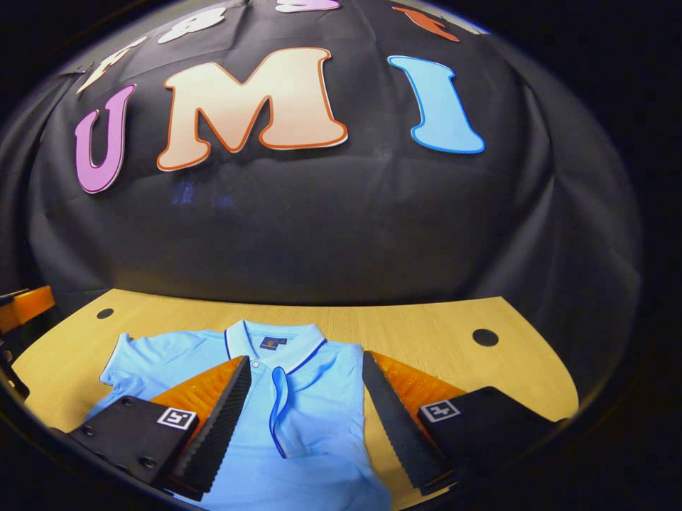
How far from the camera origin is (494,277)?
1.656 feet

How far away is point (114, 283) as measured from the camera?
394 millimetres

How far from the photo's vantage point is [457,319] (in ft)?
1.300

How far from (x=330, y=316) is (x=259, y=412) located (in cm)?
25.2

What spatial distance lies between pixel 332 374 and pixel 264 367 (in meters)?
0.097

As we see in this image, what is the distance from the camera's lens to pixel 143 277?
391 millimetres

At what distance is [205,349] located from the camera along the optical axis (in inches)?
11.58

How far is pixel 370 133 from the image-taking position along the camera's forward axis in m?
0.339

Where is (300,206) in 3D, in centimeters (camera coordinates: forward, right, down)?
(37.7, -6.7, -9.5)

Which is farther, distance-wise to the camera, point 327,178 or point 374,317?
point 374,317

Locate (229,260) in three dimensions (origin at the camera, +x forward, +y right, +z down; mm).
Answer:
(405, -216, 10)

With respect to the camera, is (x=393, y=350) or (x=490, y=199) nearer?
(x=393, y=350)

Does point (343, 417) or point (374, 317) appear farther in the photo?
point (374, 317)

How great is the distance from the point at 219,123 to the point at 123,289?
57.5cm

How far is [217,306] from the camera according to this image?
1.407 ft

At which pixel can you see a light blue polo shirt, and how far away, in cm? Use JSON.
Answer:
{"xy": [305, 419], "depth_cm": 19.6}

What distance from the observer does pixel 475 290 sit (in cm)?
51.2

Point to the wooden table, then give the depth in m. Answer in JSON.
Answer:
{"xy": [418, 327], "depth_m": 0.384}

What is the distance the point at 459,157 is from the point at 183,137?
1.720 ft
